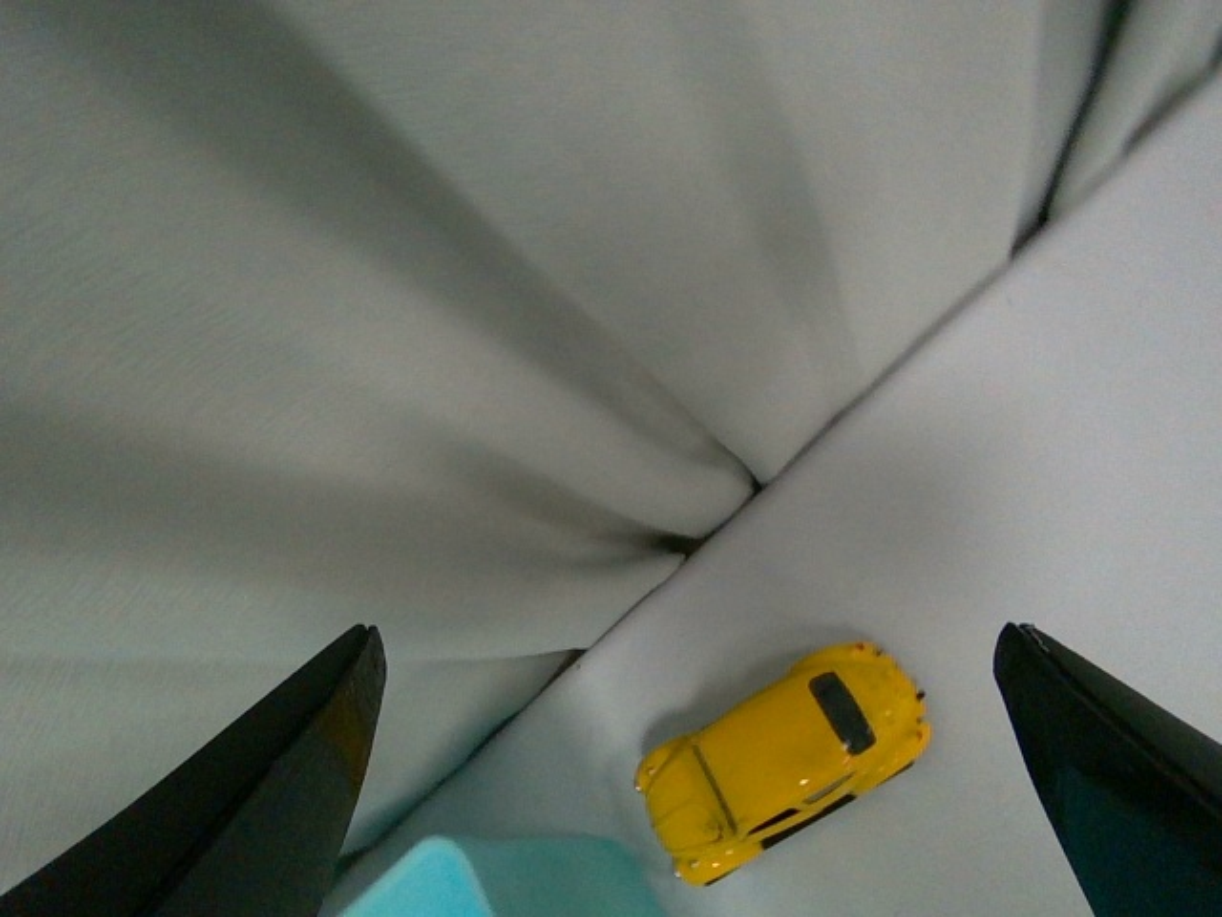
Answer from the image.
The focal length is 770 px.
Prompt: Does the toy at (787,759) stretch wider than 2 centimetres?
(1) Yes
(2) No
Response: 1

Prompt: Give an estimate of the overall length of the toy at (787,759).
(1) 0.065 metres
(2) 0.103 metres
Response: 2

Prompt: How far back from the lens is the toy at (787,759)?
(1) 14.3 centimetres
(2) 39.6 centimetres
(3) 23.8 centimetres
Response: 3

